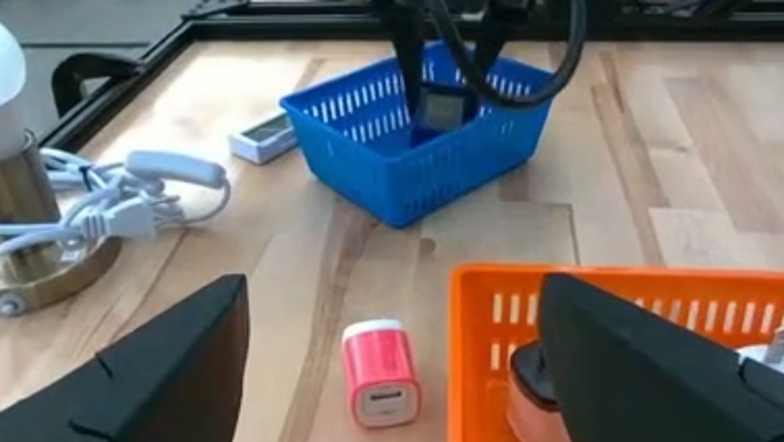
How wide should I open the fingers to get around the pink block near 382,376? Round it. The true width of the pink block near 382,376 is 3 centimeters.
Distance of the orange tray near 689,285 relative to the pink block near 382,376? Round it. The distance separating the pink block near 382,376 and the orange tray near 689,285 is roughly 12 centimeters.
What's the distance from my viewpoint to the pink block near 382,376? Round it. Relative to the camera, the pink block near 382,376 sits at a depth of 27 centimeters.
What is the true length of the pink block near 382,376, not its size in pixels? Round it. The maximum extent of the pink block near 382,376 is roughly 4 centimeters.
